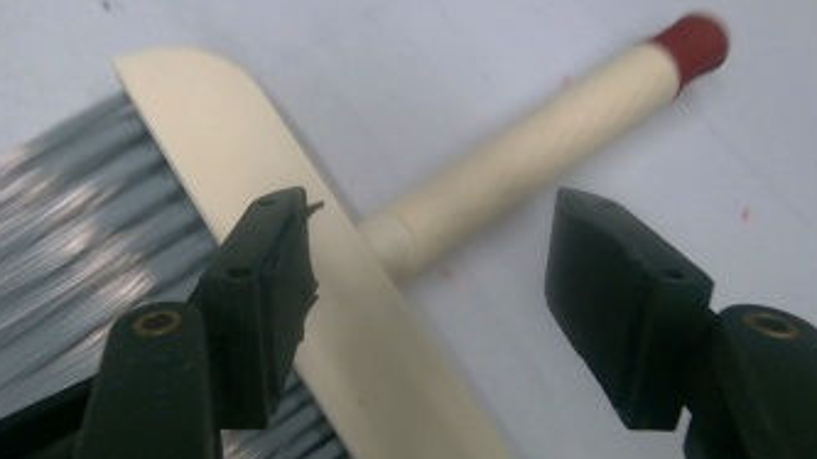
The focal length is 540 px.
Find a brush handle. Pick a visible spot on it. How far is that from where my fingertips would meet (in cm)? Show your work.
Where the fingertips would meet: at (429, 244), depth ~ 11.2 cm
Brush handle: at (501, 173), depth ~ 16.2 cm
Forward = object depth - fingertip depth = 16.2 - 11.2 = 5.0 cm
Right of the fingertips ~ 2.6 cm
Down from the fingertips ~ -1.9 cm
Distance = sqrt(forward**2 + right**2 + down**2) = sqrt(5.0**2 + 2.6**2 + (-1.9)**2) = 5.9 cm
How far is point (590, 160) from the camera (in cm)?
18.1
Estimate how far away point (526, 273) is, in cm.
16.5
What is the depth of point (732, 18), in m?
0.21
